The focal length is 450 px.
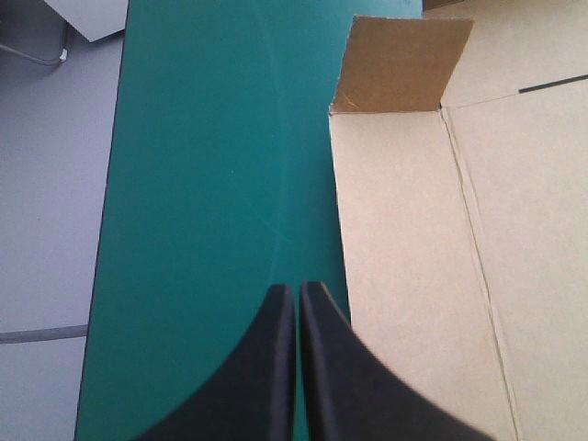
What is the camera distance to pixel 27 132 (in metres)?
1.55

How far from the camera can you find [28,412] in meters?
1.21

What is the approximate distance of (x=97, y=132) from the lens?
56.76 inches

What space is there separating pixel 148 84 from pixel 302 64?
17.5 cm

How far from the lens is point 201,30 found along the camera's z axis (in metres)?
0.49

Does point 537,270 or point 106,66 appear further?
point 106,66

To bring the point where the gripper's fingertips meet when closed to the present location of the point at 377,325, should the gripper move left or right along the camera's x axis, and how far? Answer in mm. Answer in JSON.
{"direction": "right", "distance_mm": 59}

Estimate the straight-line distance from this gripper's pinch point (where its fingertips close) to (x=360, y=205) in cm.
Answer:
23.4

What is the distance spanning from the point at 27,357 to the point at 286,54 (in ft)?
4.07

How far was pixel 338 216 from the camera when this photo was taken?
0.38m

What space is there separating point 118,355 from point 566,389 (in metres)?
0.34

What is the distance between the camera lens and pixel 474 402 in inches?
11.74

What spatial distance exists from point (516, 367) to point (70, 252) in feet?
4.26

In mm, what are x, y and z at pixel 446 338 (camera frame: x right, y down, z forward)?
(108, 97, 315)

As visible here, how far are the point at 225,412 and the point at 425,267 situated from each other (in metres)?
0.29

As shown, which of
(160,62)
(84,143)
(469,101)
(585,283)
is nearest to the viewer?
(585,283)

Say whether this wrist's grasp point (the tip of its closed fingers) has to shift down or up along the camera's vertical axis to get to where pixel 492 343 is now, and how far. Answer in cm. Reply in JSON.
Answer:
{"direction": "down", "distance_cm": 6.8}

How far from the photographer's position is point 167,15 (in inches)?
20.40

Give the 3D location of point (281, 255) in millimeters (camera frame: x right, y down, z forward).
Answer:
(-7, 49, 382)

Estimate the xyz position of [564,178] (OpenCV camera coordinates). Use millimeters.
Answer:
(199, -14, 333)

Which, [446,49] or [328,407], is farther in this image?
[446,49]

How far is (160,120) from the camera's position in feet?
1.55

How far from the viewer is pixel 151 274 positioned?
416 mm

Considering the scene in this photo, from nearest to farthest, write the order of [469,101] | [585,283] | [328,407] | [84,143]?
[328,407] → [585,283] → [469,101] → [84,143]

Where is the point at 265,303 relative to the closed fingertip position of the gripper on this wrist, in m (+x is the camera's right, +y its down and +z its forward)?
(-0.007, -0.007, -0.016)

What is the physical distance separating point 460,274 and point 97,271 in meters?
0.32

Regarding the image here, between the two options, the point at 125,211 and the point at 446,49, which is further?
the point at 125,211
